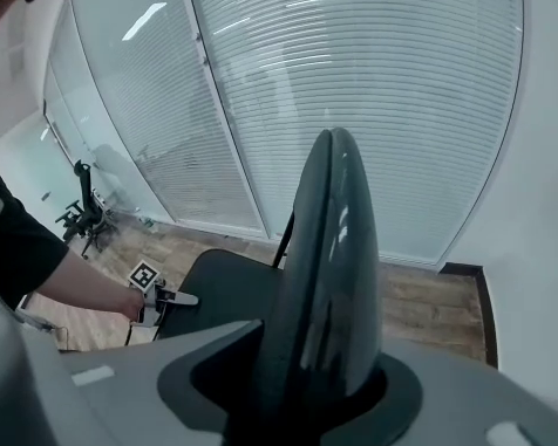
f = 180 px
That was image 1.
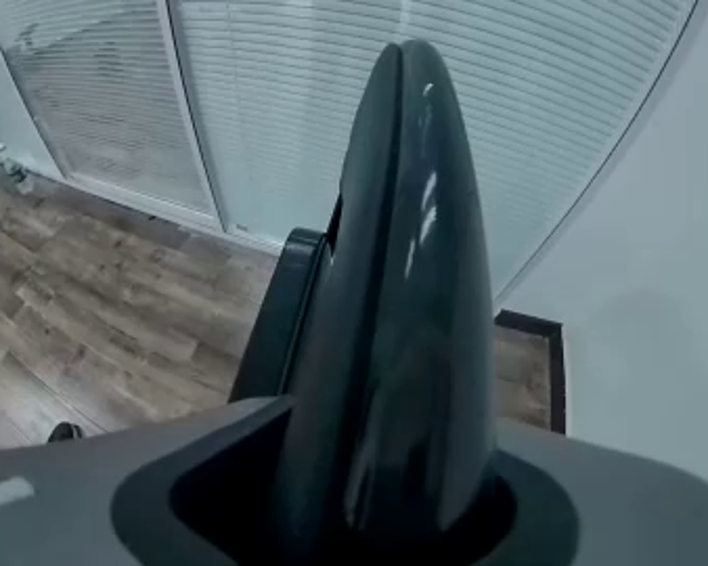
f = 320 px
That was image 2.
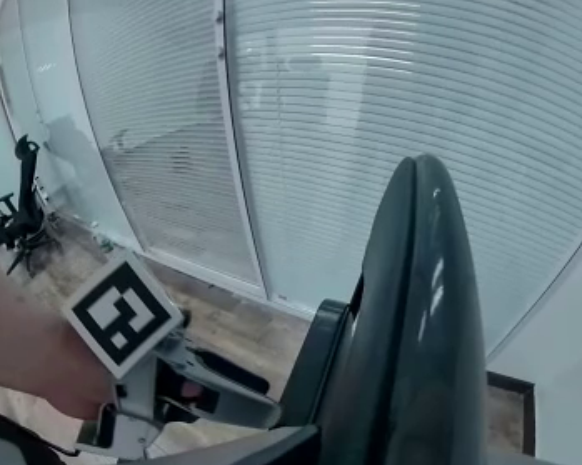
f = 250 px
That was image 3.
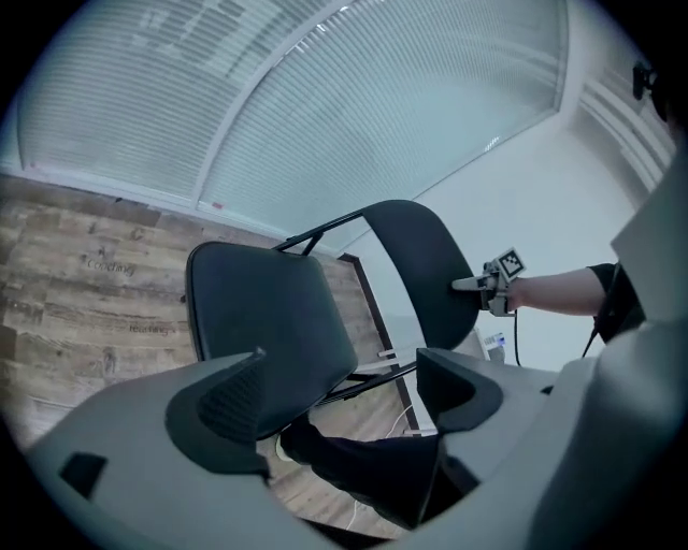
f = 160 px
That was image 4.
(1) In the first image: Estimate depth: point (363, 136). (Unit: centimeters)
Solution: Depth: 58 centimeters.
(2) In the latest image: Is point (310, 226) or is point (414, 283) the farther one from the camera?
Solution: That's point (310, 226).
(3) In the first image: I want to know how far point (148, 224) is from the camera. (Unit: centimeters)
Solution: About 183 centimeters.
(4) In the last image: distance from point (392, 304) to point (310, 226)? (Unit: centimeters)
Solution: It comes to 94 centimeters.
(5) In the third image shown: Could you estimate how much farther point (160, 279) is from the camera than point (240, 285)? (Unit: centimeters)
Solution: Roughly 25 centimeters farther from the camera.
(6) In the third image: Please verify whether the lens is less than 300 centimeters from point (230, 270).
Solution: yes
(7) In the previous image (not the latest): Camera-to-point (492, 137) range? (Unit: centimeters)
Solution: Somewhere near 49 centimeters.
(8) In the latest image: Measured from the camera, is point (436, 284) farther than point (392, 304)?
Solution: no
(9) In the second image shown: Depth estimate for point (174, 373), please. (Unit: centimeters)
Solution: Looks like 97 centimeters.
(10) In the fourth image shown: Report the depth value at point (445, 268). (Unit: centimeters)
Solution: It's 38 centimeters away.
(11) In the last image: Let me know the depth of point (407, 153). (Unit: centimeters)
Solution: That's 73 centimeters.
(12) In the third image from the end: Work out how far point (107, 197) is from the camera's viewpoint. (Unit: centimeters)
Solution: Around 127 centimeters.
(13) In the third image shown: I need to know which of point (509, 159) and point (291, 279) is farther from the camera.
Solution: I'd go with point (291, 279).
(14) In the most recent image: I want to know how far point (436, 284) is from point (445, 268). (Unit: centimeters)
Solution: ~5 centimeters
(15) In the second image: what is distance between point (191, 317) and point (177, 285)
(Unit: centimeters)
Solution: That's roughly 16 centimeters.
